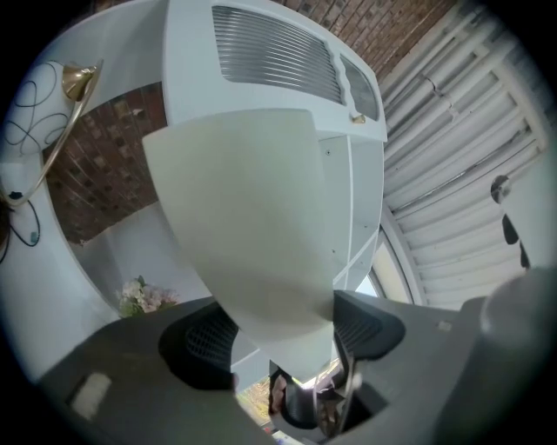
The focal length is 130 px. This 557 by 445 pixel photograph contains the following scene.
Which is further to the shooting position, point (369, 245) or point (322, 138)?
point (369, 245)

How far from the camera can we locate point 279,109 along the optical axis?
3.5 cm

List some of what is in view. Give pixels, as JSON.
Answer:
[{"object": "panel", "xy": [252, 226]}]

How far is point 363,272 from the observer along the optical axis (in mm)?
651

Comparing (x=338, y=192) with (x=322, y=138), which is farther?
(x=338, y=192)

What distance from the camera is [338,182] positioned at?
30.9cm

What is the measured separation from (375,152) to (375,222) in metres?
0.317

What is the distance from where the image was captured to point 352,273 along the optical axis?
26.39 inches

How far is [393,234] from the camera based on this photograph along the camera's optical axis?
1.125 metres

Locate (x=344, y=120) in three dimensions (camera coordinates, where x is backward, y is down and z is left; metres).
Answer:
(-0.198, -0.199, -0.123)

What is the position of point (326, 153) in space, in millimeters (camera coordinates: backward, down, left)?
(-297, -178, -117)

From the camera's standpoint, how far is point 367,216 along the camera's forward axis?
1.849ft

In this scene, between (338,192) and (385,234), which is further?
(385,234)

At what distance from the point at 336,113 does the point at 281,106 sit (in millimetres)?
124

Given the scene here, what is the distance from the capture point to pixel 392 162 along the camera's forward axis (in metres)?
1.008

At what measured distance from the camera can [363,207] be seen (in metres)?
0.562

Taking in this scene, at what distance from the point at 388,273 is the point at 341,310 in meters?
1.712
